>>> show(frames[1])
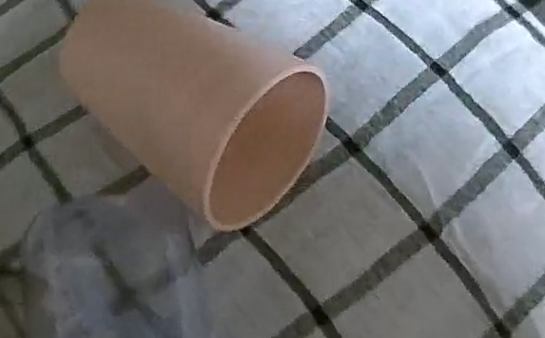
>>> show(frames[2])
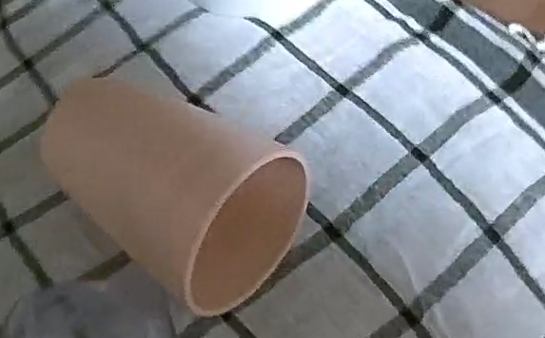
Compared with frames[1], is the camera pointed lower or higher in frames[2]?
higher
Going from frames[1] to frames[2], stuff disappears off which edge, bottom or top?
bottom
